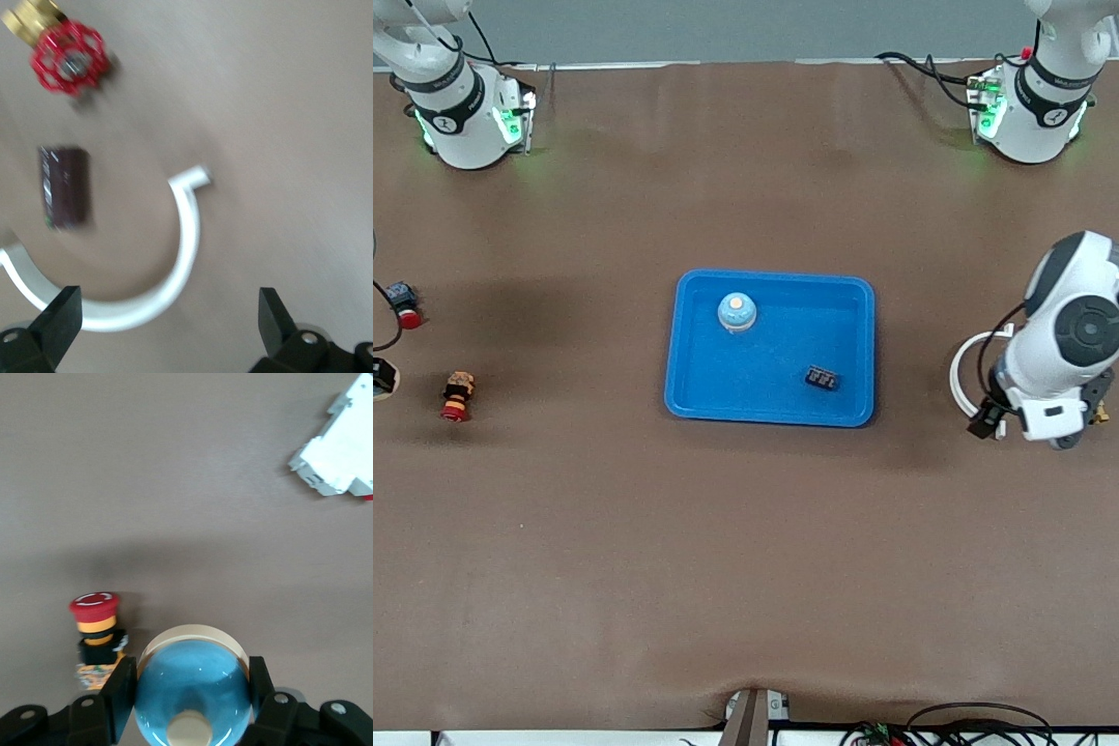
Operator: Is the blue bell at pixel (192, 688) less than 5 centimeters from the camera? Format: JSON
Robot: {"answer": false}
Operator: Compare the depth of the point at (111, 451) and the point at (174, 667). Which is farther? Format: JSON
Robot: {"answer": "point at (111, 451)"}
Operator: How far is the point at (274, 387) from where the picture was taken? Measure in cm. Format: JSON
Robot: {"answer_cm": 23.5}
Operator: Say which is more distant from the camera: the point at (230, 617) or the point at (288, 734). Format: JSON
Robot: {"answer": "point at (230, 617)"}
Operator: depth of the point at (98, 725)
Measure in cm. Format: JSON
Robot: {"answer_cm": 9.8}
